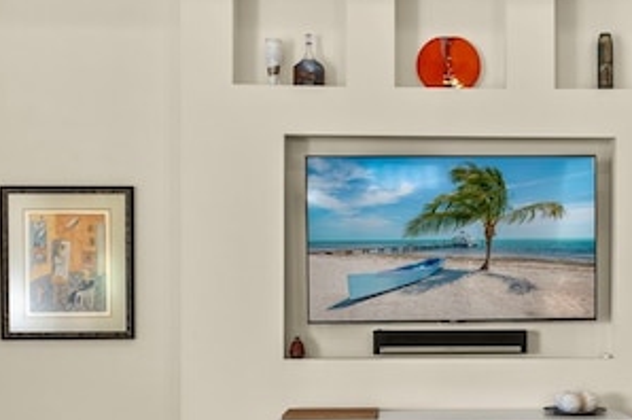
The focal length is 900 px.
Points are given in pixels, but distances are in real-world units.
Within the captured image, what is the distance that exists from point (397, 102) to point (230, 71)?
908 mm

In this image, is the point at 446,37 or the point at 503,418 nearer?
the point at 503,418

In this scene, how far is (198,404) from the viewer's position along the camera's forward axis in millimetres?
4873

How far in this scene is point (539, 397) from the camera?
4.70 metres

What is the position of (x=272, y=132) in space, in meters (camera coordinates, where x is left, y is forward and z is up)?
(0.22, 4.98, 0.41)

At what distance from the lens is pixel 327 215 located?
16.4 ft

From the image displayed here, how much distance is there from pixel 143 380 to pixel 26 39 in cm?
198

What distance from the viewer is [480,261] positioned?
4.93 m

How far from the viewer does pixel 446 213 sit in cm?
496

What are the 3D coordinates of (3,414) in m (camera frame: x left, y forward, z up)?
(1.70, 5.14, -1.13)

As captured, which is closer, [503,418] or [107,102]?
[503,418]

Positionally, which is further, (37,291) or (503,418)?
(37,291)

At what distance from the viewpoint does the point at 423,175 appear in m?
4.99

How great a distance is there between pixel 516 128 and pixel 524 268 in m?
0.77

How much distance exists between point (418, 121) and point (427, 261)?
0.77 meters

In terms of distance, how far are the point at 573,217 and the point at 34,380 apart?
10.2 ft

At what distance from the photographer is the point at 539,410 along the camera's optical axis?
4636 millimetres

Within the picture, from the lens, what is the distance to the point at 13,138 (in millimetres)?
5284

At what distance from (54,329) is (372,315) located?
174 cm

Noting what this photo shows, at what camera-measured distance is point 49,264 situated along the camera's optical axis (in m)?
5.18

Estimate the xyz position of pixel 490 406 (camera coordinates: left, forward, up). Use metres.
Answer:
(-0.94, 4.72, -1.06)
